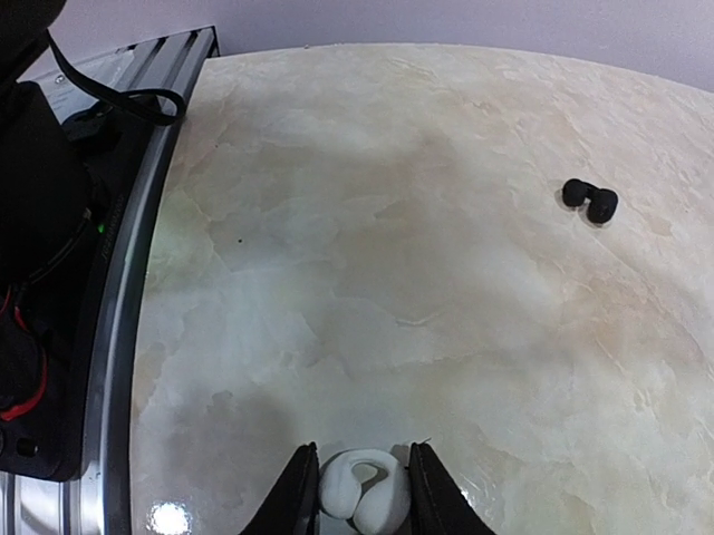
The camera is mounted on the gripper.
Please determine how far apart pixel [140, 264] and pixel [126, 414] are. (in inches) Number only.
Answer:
2.3
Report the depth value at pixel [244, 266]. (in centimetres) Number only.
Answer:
13.3
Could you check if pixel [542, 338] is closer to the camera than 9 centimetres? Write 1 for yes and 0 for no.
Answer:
0
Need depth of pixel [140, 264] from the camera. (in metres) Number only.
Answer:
0.133
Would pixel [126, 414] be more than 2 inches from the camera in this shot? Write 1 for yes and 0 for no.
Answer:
1
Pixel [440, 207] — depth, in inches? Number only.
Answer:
5.9
